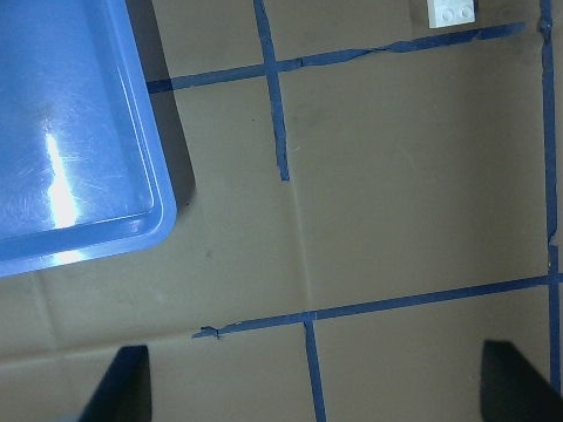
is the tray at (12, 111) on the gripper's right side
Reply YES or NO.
NO.
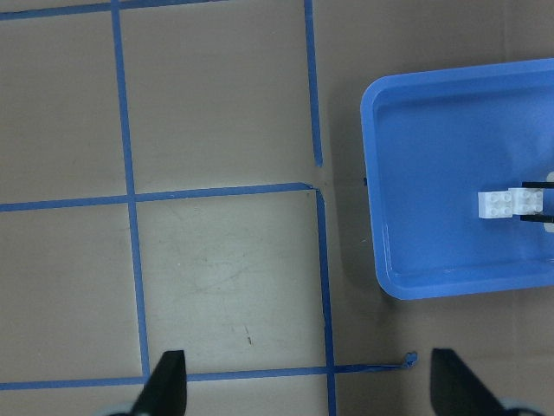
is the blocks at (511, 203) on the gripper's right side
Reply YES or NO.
YES.
